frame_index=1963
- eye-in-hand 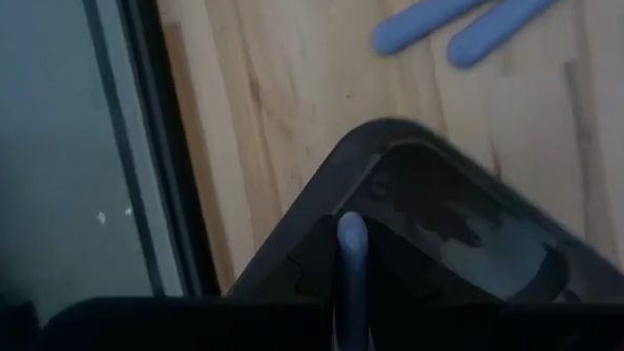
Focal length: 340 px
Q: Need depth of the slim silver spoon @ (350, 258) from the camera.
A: 8.3 cm
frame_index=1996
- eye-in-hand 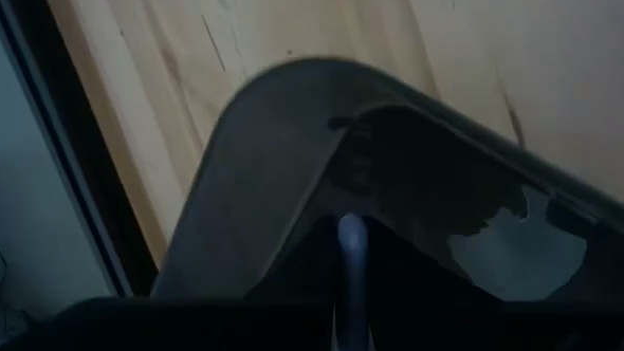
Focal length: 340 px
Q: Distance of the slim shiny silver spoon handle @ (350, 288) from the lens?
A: 8.1 cm
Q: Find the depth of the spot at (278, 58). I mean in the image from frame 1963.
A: 22.4 cm
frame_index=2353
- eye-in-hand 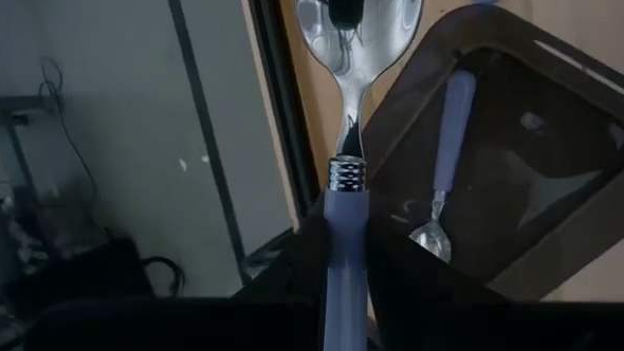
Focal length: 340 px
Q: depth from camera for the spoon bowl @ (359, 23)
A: 9.1 cm
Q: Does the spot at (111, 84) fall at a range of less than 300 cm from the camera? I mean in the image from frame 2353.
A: yep
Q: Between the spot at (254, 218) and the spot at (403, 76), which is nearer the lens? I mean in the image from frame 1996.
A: the spot at (403, 76)
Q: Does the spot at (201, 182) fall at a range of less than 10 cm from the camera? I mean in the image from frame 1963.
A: nope
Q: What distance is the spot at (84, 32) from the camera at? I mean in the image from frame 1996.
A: 18.9 cm
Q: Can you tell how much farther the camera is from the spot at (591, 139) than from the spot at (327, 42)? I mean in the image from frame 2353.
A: 11.2 cm
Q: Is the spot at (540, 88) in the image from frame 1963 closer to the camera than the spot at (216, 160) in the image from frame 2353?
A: yep
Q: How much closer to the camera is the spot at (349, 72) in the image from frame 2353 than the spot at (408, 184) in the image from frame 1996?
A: 4.4 cm
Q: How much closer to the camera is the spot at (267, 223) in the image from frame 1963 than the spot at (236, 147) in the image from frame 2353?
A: 120.9 cm
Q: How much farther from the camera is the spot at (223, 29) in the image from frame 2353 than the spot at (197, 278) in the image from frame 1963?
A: 110.1 cm
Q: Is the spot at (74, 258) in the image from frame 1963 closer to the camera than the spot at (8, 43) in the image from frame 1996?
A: nope
